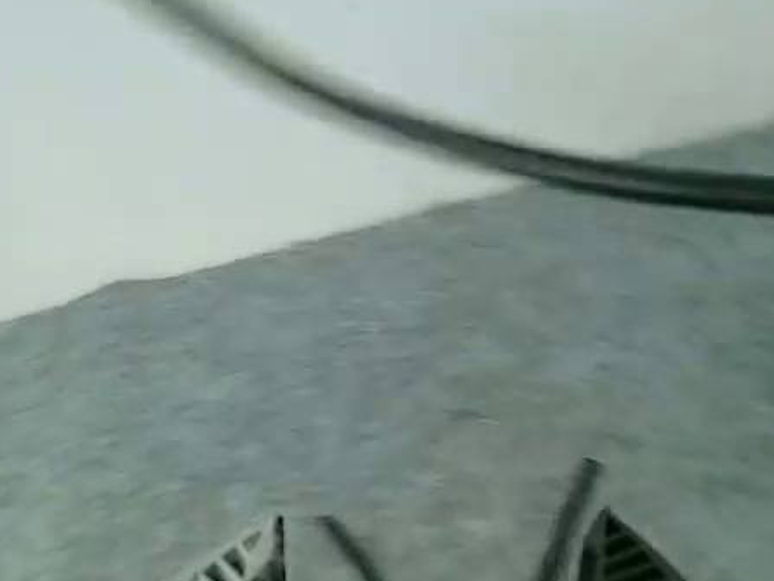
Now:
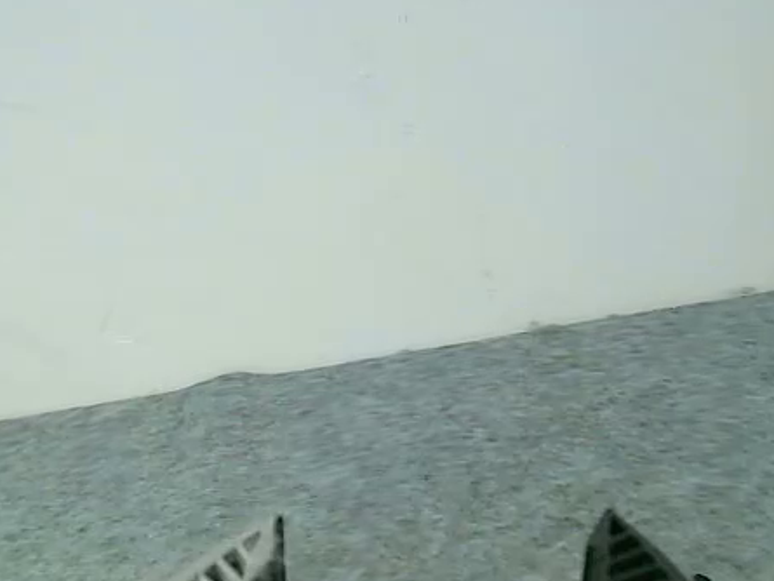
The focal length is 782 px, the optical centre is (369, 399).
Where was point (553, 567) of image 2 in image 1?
[451, 463]
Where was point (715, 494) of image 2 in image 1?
[608, 370]
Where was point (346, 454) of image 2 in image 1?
[240, 363]
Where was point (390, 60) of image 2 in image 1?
out of view
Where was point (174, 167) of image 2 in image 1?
[7, 58]
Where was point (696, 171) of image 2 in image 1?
[583, 19]
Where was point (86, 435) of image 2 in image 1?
out of view
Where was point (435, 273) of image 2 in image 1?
[318, 155]
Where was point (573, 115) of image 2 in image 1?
out of view
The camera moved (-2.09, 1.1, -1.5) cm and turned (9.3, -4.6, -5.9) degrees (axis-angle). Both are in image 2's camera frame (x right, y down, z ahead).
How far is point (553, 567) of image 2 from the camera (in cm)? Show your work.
In image 1: (451, 463)
Lens distortion: small
With the camera's turn undone = (451, 463) rotated by (-9.3, 4.6, 5.9) degrees = (504, 607)
Shift in x = 504 - 553 = -49 px
Pixels from centre = 504 - 369 = 135 px
Depth = (focal length × move right - pixels from centre × move ahead) / shift = (782 × (-2.09) - 135 × (-1.5)) / (-49) = (-1634.38 - (-202.5)) / (-49) = -1431.88 / (-49) = 29.2 cm
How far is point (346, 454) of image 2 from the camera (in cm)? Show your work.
In image 1: (240, 363)
Lens distortion: small
With the camera's turn undone = (240, 363) rotated by (-9.3, 4.6, 5.9) degrees = (301, 480)
Shift in x = 301 - 346 = -45 px
Pixels from centre = 301 - 369 = -68 px
Depth = (focal length × move right - pixels from centre × move ahead) / shift = (782 × (-2.09) - (-68) × (-1.5)) / (-45) = (-1634.38 - 102) / (-45) = -1736.38 / (-45) = 38.6 cm
